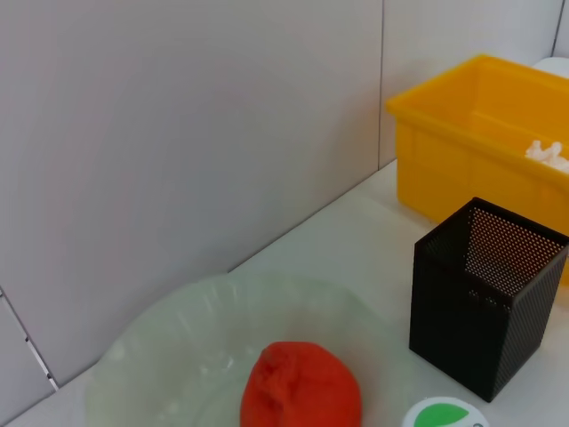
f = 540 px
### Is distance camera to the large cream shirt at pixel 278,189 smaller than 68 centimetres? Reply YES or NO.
no large cream shirt in this image

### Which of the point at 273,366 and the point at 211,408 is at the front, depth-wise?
point at 273,366

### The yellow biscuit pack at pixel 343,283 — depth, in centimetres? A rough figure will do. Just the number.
no yellow biscuit pack visible

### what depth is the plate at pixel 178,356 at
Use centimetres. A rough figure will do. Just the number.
41

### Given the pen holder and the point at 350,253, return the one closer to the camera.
pen holder

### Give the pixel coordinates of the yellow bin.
471,151

